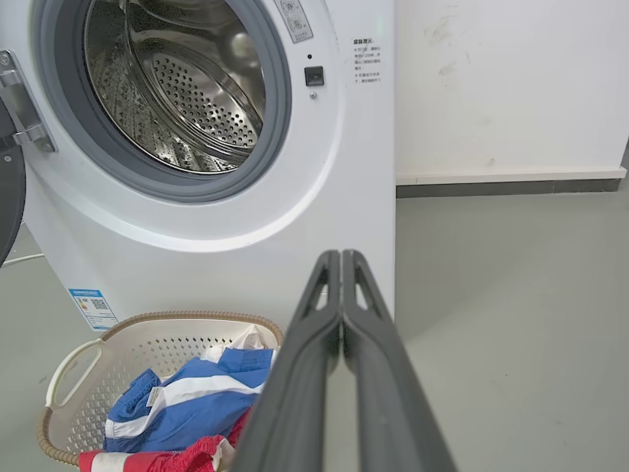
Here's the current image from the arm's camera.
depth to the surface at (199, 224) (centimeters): 61
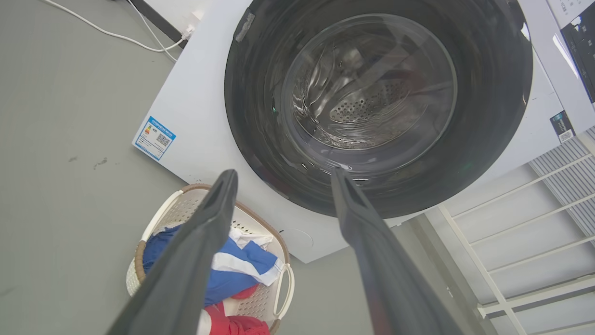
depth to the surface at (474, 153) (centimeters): 41
